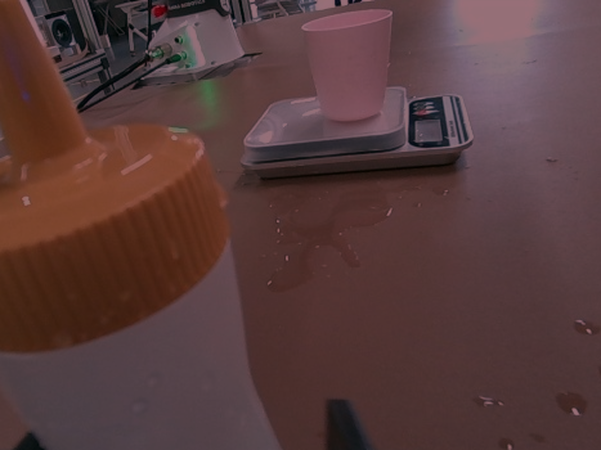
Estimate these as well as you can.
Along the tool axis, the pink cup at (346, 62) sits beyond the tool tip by 28 cm.
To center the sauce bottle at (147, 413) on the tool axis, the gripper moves 1 cm to the left and 4 cm up.
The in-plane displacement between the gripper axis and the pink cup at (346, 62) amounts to 10 cm to the right and 17 cm up.
